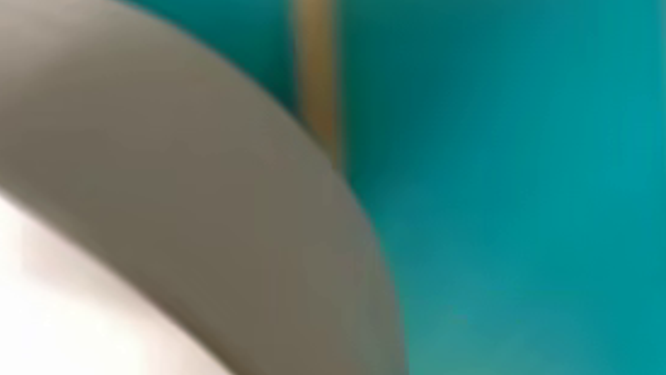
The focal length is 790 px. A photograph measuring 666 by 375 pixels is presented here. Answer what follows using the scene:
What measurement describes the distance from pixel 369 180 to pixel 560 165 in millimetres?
41

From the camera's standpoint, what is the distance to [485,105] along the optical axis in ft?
0.53

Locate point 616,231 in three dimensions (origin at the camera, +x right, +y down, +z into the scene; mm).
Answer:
(62, 9, 166)

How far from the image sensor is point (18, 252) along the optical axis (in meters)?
0.12

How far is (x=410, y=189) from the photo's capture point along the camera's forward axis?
0.551 ft

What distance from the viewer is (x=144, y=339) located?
12.6 centimetres

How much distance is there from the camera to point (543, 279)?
0.17m

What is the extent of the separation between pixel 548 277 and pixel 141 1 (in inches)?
4.10

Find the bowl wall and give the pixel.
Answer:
(119, 141)

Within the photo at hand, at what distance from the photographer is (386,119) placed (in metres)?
0.16

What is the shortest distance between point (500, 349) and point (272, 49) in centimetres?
8.3

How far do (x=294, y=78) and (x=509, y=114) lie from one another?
0.05 metres

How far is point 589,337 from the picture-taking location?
17.3 cm

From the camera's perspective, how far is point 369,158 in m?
0.17

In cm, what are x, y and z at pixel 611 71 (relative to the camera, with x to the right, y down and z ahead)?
(5.8, -2.4, 15.7)
